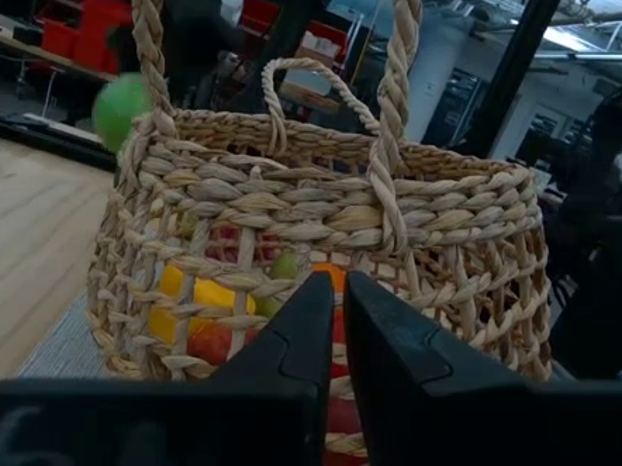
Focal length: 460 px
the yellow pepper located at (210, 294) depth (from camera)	17.5 cm.
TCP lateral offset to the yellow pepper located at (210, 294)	Left by 4.6 cm.
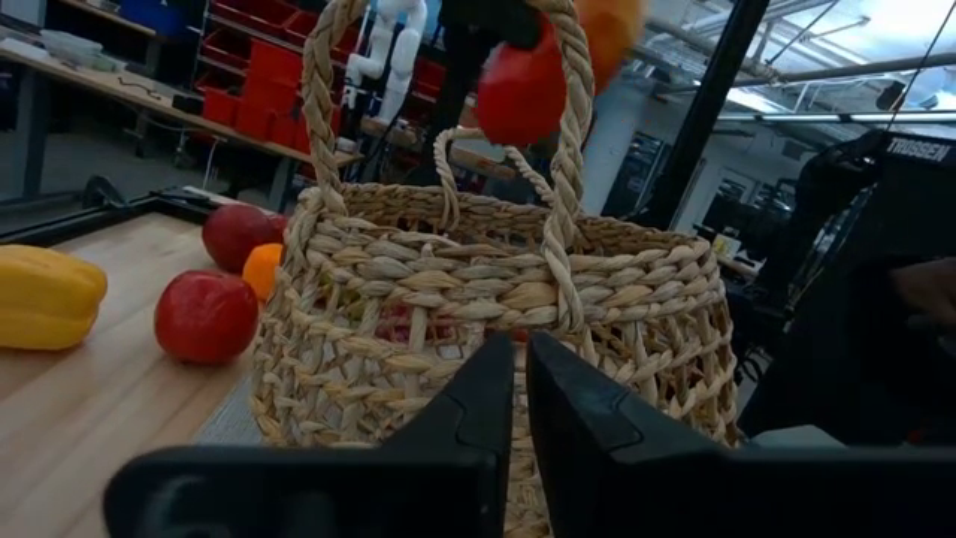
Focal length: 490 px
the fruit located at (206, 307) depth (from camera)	38.0 cm.
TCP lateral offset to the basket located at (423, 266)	Left by 3.2 cm.
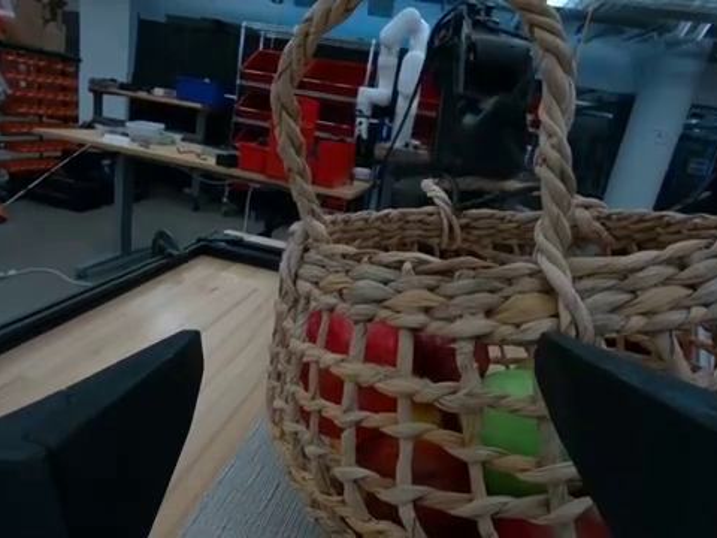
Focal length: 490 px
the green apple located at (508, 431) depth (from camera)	14.9 cm.
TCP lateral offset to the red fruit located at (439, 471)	Right by 2.4 cm.
